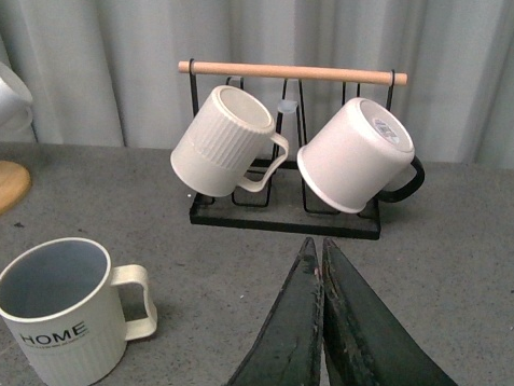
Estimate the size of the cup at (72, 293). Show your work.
Physical size: about 11.9 cm
Edge pixels: (41, 243), (117, 364)
Size in pixels = sqrt((117 - 41)^2 + (364 - 243)^2) = 143 px
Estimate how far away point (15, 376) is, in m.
0.354
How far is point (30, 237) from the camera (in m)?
0.498
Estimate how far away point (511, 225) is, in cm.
52.0
